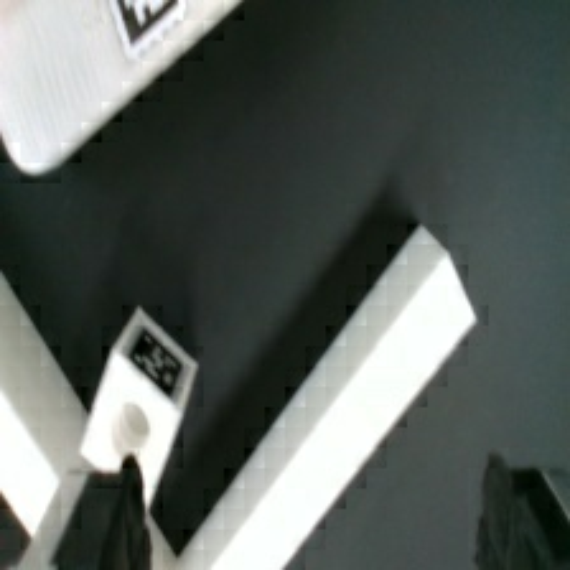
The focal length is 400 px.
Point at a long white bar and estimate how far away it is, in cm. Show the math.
Pixel: (405, 326)
Edge pixels: (296, 394), (374, 452)
Apparent size = √((374 − 296)² + (452 − 394)²) = 97 px
Real size ≈ 4.0 cm
Depth = focal length × real size / apparent size = 400 × 4.0 / 97 = 16.5 cm
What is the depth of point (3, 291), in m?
0.177
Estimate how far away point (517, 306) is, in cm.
19.0
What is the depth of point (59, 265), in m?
0.180
